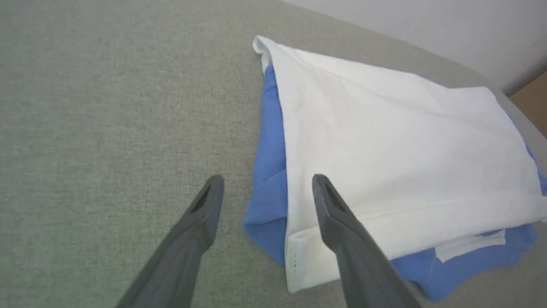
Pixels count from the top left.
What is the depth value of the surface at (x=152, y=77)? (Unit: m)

roughly 0.166 metres

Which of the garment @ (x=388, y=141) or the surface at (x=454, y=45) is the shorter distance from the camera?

the garment @ (x=388, y=141)

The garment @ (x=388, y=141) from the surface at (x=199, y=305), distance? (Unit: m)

roughly 0.171 metres

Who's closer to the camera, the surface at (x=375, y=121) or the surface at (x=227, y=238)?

the surface at (x=227, y=238)

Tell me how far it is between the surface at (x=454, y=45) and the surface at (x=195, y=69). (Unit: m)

roughly 0.845 metres

